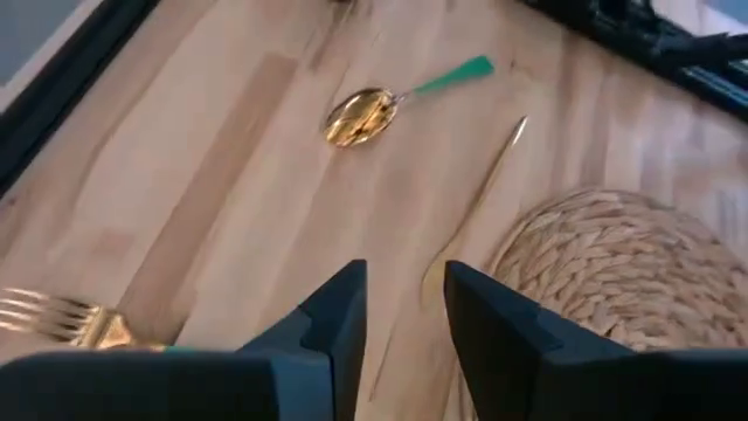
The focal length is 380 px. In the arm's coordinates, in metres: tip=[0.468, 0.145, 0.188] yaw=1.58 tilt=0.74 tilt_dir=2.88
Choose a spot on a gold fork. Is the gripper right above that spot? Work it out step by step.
Gold fork: pixel (53, 316)
Going straight down, the gripper lands at: (334, 325)
Offset right in the image ≈ -0.177 m
Offset up in the image ≈ 0.002 m
Image right, in the arm's axes = (cos(yaw), sin(yaw)) = (cos(1.58), sin(1.58)) = (-0.009, 1.000)
Image up, in the arm's axes = (-sin(yaw), cos(yaw)) = (-1.000, -0.009)
Move = offset right × image right + offset up × image up = -0.177 × (-0.009, 1.000) + 0.002 × (-1.000, -0.009) = (0.000, -0.177) m
Goal = tip + move = (0.468, 0.145) + (0.000, -0.177) = (0.468, -0.032) m
Length of the move = √(0.000² + (-0.177)²) = 0.177 m
Lined up (within 0.02 m)? 0.177 ≥ 0.02, so no
